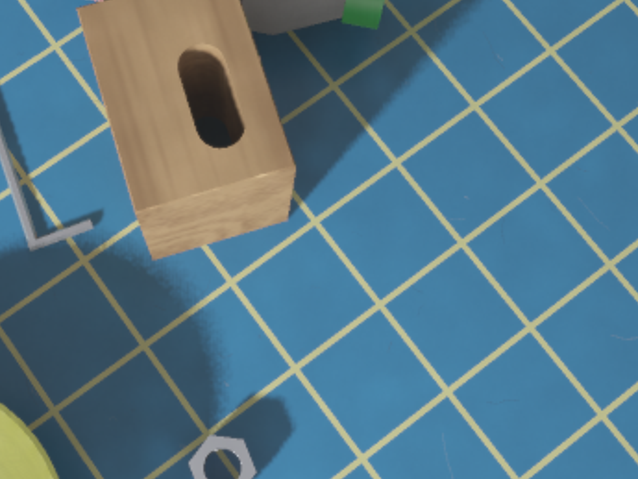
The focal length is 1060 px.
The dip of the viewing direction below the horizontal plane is 76 degrees.
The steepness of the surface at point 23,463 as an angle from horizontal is 53 degrees.
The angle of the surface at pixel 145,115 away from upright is 90 degrees.
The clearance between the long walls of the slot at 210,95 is 1.5 cm.
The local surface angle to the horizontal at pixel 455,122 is 0 degrees.
